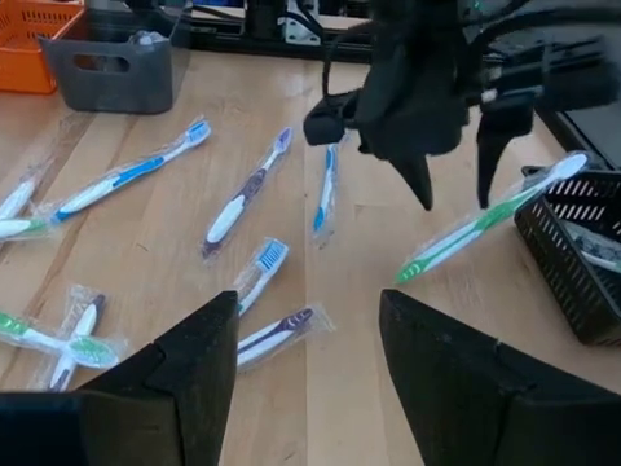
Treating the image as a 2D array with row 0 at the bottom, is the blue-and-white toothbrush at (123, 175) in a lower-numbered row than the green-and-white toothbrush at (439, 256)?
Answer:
no
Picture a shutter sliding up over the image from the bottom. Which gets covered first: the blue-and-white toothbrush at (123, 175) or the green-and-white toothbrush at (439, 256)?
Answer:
the green-and-white toothbrush
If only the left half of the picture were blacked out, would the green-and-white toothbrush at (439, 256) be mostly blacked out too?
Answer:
no
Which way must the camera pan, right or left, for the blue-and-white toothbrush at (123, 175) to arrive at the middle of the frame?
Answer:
left
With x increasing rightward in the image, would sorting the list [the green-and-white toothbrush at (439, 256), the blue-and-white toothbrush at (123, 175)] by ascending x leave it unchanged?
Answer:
no
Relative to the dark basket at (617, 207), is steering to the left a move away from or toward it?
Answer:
away from
